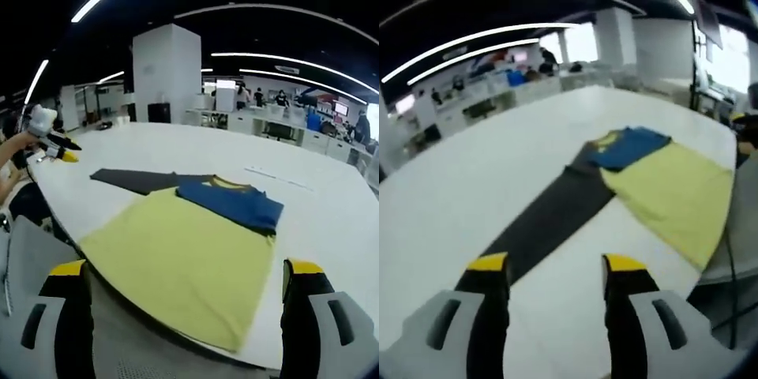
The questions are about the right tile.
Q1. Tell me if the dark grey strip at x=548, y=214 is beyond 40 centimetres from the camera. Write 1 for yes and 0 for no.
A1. 0

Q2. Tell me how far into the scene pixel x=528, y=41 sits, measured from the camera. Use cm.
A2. about 439.6 centimetres

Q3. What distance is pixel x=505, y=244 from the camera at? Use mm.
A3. about 277 millimetres

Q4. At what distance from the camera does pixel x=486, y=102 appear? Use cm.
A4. about 262.6 centimetres

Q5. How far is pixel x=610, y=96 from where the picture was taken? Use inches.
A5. about 37.5 inches

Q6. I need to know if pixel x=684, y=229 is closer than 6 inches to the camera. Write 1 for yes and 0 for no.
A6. 0

